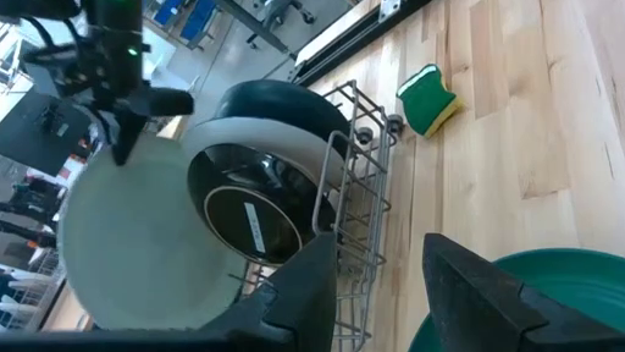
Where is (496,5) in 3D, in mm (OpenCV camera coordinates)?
(250, -232, 519)

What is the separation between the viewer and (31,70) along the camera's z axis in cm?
44.1

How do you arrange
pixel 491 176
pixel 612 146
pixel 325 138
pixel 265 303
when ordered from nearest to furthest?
pixel 265 303, pixel 612 146, pixel 491 176, pixel 325 138

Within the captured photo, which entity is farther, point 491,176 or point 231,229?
point 231,229

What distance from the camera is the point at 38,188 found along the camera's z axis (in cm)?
362.8

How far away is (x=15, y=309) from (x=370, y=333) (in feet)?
7.827

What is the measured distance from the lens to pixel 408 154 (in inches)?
20.41

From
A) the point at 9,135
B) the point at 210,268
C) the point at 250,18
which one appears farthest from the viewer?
the point at 250,18

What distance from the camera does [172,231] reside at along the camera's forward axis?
56.0 centimetres

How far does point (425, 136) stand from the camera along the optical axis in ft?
1.627

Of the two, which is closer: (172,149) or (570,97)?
(570,97)

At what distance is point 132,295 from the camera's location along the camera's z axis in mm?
514

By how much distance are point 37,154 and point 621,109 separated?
10.401 ft

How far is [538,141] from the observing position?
374mm

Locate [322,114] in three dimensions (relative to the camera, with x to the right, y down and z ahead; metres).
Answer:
(0.014, -0.076, 0.488)

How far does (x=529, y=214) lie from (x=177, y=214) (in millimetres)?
441

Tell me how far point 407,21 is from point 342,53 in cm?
15.7

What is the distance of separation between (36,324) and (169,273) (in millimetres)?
2246

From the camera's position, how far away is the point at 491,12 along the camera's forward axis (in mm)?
520

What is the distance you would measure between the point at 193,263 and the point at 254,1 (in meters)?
3.606

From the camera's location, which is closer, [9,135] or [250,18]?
[9,135]

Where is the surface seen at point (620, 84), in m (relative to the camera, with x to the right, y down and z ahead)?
(0.280, -0.083, 0.335)

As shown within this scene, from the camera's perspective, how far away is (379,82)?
2.172 ft
